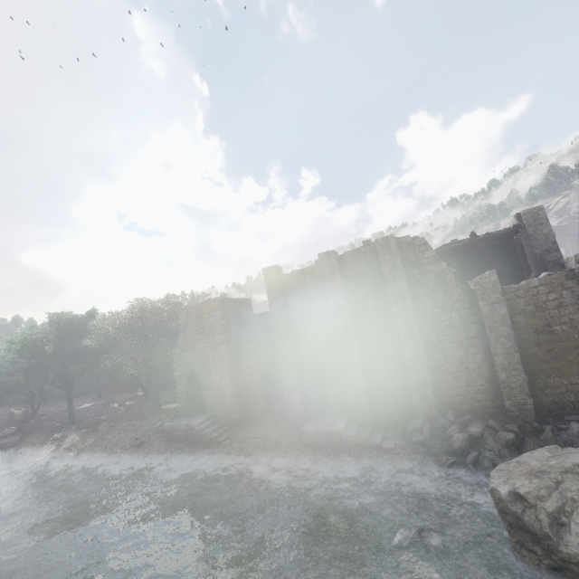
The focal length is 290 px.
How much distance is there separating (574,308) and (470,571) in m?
14.5

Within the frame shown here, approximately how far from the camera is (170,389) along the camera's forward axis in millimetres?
42000

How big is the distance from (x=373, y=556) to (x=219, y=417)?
16225mm

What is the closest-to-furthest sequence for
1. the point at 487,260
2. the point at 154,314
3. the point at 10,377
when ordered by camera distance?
the point at 487,260
the point at 154,314
the point at 10,377

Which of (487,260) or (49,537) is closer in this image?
(49,537)

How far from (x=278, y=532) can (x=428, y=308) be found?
49.7 feet

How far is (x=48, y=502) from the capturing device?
61.4 feet

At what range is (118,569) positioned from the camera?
41.0 ft

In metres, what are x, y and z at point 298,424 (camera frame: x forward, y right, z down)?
(22.09, 0.66, 10.32)

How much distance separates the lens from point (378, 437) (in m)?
18.5

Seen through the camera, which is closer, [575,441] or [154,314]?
[575,441]

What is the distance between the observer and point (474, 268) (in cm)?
2642

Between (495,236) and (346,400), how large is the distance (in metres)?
17.3

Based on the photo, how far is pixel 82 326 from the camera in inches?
1273

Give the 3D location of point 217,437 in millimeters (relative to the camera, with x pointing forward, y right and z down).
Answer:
(22266, -5532, 11376)

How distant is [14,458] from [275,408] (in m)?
24.1

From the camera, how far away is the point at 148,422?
27734mm

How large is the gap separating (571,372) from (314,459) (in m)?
15.6

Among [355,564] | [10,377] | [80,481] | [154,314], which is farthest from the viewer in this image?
[10,377]

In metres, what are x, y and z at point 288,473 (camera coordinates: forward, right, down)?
(17.41, -0.08, 11.07)

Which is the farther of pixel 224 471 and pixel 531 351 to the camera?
pixel 224 471

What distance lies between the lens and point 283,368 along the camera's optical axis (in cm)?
2280

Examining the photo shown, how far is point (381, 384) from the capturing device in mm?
20156
